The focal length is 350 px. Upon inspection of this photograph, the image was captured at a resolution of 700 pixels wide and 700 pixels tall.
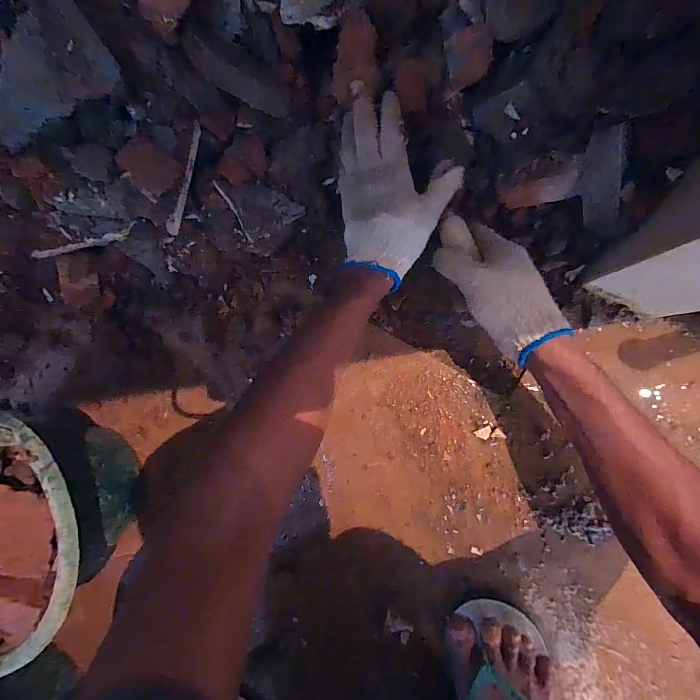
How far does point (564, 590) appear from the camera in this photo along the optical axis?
42.2 cm

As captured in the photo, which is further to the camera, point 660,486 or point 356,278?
point 356,278

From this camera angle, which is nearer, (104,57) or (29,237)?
(104,57)

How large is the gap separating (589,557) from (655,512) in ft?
0.599

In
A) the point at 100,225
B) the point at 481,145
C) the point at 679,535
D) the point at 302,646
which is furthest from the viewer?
the point at 302,646

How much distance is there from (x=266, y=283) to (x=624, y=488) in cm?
43.2

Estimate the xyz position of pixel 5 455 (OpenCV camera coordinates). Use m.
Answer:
(-0.348, 0.107, 0.358)

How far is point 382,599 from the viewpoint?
47.2 centimetres

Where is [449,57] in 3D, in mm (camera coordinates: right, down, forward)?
(100, -294, 355)

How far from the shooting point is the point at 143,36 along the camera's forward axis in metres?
0.317

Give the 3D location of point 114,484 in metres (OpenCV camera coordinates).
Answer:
(-0.285, 0.162, 0.428)

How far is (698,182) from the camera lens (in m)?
0.298

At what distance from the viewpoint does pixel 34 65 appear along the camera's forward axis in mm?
298

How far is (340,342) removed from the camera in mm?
463

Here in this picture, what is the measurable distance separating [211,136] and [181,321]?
0.232 m

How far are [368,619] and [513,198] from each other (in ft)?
1.844

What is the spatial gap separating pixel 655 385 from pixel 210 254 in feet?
1.811

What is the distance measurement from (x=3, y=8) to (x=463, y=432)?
0.580 meters

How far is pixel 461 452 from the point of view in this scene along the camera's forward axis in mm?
443

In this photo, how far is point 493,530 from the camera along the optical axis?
43.8cm

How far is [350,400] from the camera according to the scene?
0.461 m

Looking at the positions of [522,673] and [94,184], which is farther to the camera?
[522,673]

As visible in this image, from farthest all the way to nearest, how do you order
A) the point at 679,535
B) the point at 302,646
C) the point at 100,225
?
the point at 302,646 > the point at 100,225 > the point at 679,535
